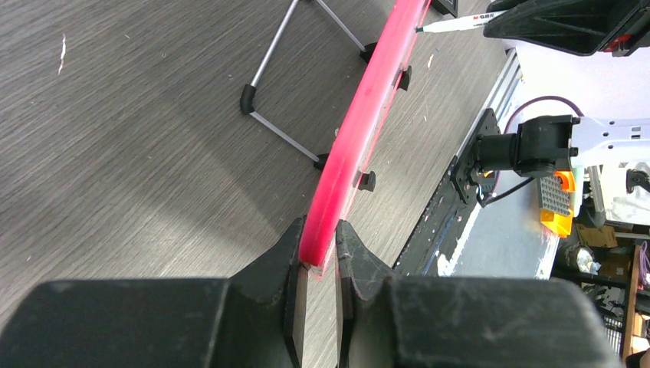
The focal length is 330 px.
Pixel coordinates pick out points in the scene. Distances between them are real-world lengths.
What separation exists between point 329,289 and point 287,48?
9.98 inches

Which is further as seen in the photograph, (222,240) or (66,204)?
(222,240)

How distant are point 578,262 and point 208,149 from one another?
3398 millimetres

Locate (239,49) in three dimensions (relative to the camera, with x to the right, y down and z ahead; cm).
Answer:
(-7.4, -11.9, 28.7)

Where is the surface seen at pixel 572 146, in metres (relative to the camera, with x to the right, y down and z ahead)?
(0.346, -0.056, 0.458)

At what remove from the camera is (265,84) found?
30.4cm

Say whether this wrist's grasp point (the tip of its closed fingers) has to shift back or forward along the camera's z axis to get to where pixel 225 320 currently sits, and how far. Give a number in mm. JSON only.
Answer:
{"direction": "back", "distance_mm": 112}

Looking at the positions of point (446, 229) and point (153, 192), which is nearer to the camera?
point (153, 192)

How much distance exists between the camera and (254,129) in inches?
11.69

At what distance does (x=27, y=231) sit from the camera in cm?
19.6

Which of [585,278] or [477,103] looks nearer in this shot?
[477,103]

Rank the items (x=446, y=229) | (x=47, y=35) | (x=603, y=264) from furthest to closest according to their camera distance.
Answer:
(x=603, y=264) > (x=446, y=229) > (x=47, y=35)

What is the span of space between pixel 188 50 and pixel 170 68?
0.02 m

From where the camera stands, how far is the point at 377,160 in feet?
1.36

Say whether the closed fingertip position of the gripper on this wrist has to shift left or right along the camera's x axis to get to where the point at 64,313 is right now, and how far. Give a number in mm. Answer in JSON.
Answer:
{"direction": "left", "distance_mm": 23}

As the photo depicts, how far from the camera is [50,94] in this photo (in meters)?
0.20

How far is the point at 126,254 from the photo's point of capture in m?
0.23

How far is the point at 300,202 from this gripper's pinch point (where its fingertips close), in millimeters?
186

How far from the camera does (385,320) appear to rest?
0.122 ft

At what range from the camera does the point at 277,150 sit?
0.31 meters

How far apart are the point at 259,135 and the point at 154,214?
0.363 feet

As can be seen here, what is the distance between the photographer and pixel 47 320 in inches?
1.23

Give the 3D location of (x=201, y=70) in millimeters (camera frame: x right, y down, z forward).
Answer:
(-99, -93, 265)

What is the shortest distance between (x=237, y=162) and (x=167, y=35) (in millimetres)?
110

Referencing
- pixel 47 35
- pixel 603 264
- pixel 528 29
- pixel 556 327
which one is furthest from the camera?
pixel 603 264

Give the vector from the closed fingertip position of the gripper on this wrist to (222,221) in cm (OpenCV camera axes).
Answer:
(-8.3, 1.2, 12.9)

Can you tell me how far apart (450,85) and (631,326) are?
9.078 feet
